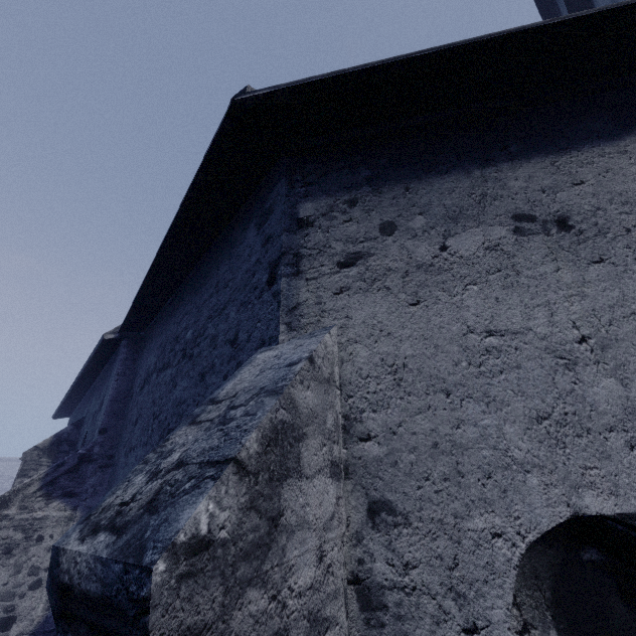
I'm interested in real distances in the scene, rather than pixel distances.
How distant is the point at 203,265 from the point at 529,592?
4.75 meters

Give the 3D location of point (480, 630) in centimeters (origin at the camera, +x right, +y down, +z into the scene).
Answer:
(78, 150, 155)

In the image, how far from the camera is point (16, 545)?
5180 millimetres

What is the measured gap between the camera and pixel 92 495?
5916mm

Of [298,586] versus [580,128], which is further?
[580,128]

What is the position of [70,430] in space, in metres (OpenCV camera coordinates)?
(-7.23, 3.27, 9.40)

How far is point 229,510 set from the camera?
1.15 m

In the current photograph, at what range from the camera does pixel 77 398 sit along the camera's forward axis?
40.7ft

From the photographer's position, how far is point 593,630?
156cm

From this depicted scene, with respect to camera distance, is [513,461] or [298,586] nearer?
[298,586]

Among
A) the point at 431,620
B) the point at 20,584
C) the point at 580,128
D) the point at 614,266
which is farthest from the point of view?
the point at 20,584

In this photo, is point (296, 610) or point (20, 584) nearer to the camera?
point (296, 610)

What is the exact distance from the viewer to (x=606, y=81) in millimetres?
2800

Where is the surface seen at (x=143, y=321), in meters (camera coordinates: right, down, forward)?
(-3.75, 0.07, 6.90)

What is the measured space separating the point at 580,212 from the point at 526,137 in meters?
0.90

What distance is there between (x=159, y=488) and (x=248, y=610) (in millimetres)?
532

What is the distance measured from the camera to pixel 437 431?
1.96 m

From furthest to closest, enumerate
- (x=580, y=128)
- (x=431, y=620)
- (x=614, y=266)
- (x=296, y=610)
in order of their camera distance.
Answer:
(x=580, y=128) > (x=614, y=266) > (x=431, y=620) > (x=296, y=610)

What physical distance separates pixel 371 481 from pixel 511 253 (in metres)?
1.87

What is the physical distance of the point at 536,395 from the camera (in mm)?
1929

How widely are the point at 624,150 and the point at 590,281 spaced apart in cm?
128

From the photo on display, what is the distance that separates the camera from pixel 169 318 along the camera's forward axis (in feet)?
18.7

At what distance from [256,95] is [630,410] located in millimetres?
3408
